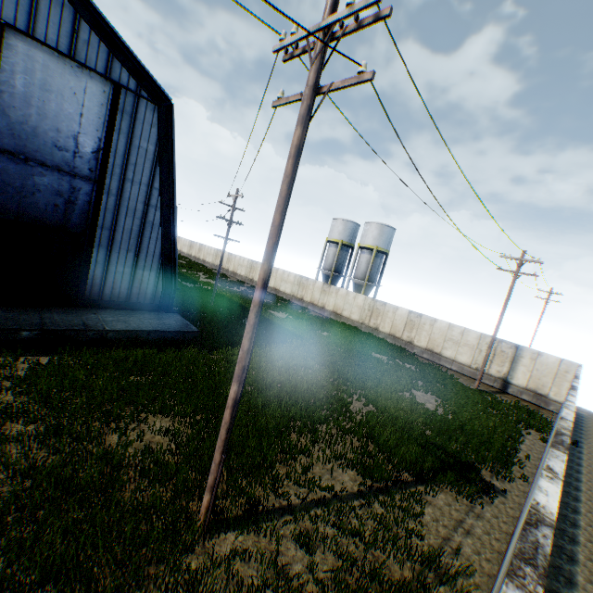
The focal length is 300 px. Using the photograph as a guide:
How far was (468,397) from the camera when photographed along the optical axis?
18.3 m

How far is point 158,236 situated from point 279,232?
13610 millimetres

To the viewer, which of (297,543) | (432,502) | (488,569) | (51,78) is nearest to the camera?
(297,543)

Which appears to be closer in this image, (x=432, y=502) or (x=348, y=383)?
(x=432, y=502)

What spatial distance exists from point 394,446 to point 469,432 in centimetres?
540

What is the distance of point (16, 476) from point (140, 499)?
8.31 ft

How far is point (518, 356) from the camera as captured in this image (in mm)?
21750

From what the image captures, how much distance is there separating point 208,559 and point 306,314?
2789 centimetres

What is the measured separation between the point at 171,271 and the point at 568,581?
1909 cm

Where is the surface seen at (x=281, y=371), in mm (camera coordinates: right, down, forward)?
(-730, 3563, 14164)

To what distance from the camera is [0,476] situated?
594cm

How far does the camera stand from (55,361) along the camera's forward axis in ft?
32.9

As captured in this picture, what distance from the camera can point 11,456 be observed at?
19.3 feet

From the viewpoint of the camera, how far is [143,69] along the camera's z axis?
13773mm

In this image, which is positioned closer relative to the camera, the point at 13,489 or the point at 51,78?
the point at 13,489

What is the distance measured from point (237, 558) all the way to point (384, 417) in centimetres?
843

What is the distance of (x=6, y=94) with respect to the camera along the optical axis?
447 inches

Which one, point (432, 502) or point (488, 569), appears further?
point (432, 502)

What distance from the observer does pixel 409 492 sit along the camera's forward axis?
27.6 feet

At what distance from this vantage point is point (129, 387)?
983cm

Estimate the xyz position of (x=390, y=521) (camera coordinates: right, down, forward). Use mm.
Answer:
(2354, 5624, 7422)

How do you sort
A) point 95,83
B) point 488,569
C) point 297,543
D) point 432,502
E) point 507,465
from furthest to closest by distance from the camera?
1. point 95,83
2. point 507,465
3. point 432,502
4. point 488,569
5. point 297,543

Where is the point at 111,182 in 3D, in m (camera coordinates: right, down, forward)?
(-8.94, -5.49, 14.34)
